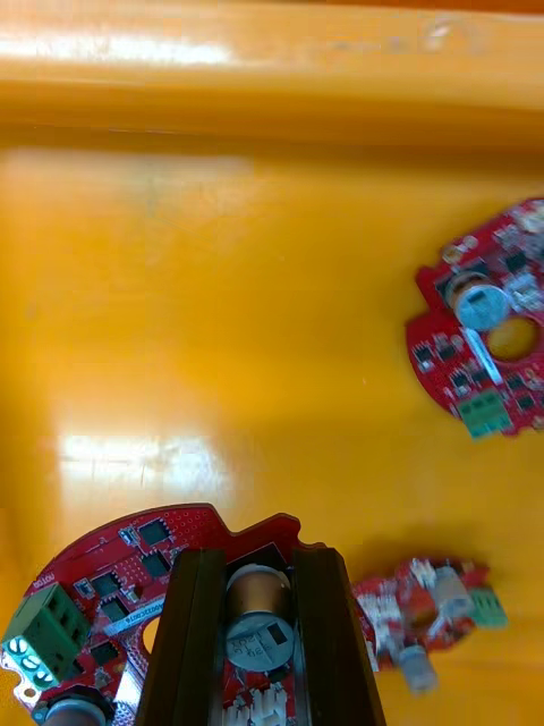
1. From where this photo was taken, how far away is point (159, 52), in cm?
8.4
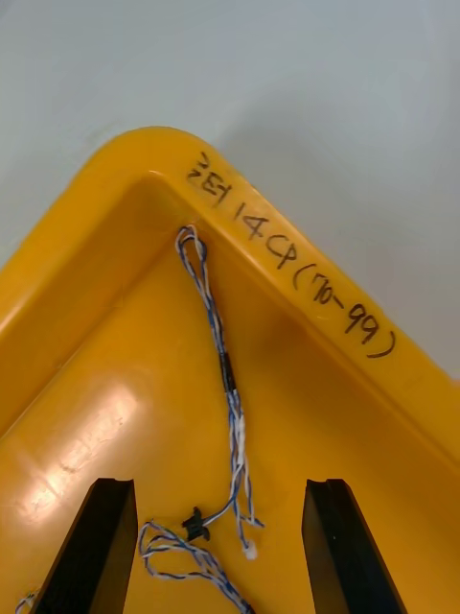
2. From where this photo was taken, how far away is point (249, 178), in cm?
17.9
